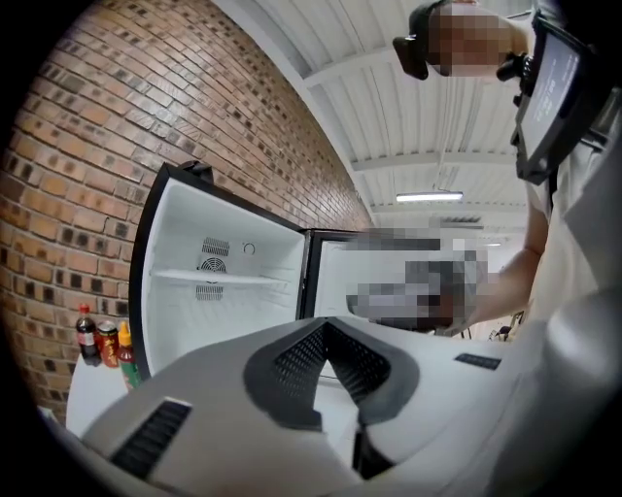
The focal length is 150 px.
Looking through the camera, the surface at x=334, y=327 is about 9 centimetres away.
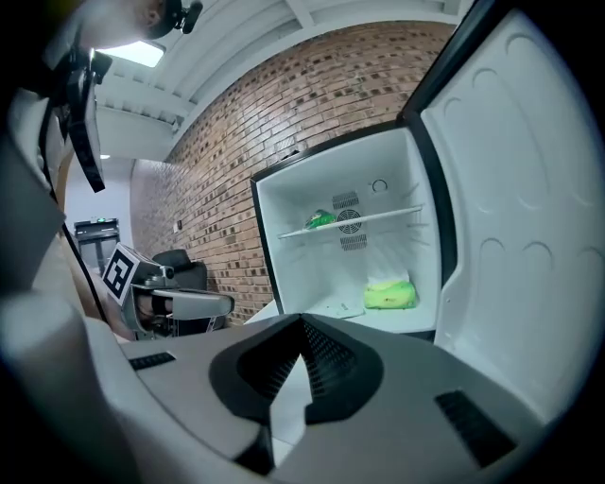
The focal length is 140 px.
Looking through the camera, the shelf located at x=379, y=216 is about 29 centimetres away.
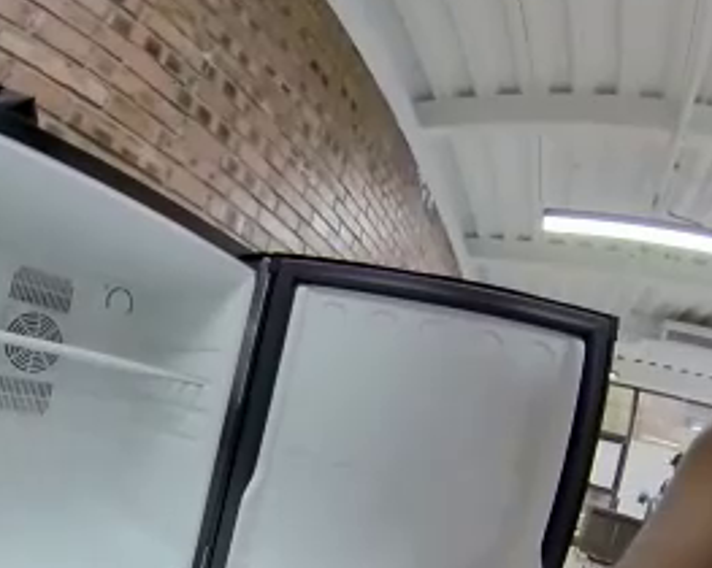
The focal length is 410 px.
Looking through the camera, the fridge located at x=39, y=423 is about 42 centimetres away.
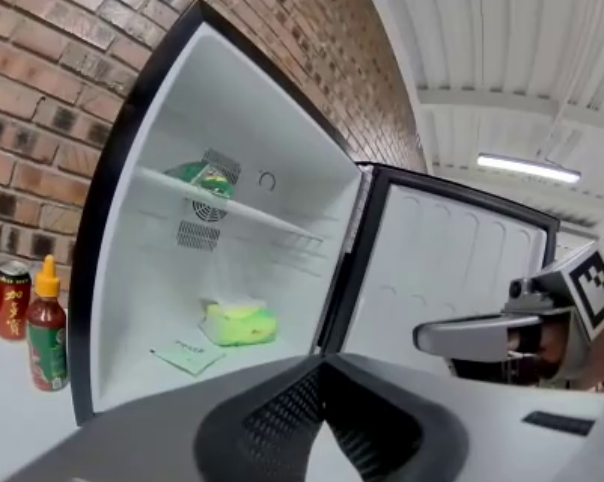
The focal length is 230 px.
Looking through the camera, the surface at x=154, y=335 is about 33 centimetres away.
